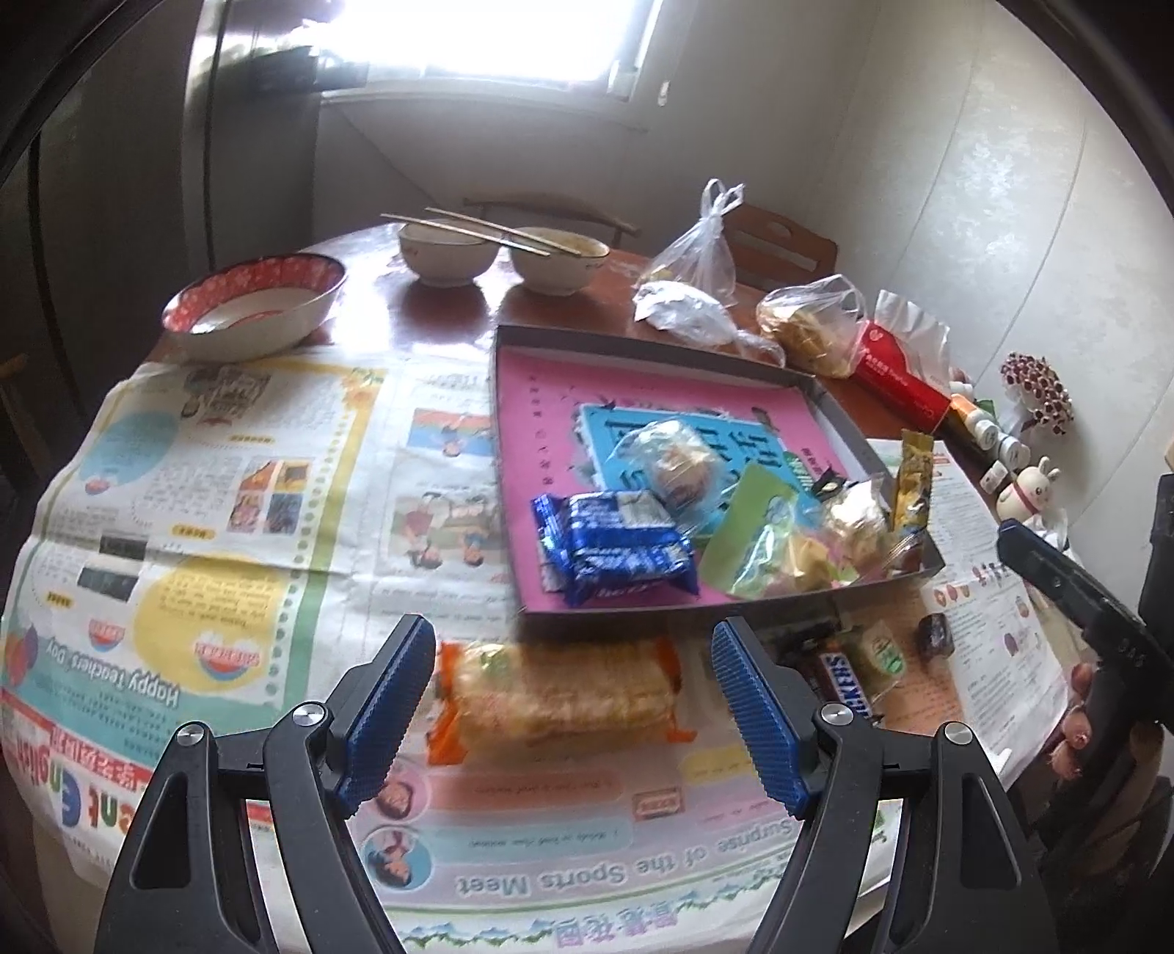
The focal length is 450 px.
From the image, the width of the blue foil biscuit pack is estimated at 2.7 in.
A straight line from the blue foil biscuit pack at 609,541 to the newspaper at 238,531 would be 7.5 in long.
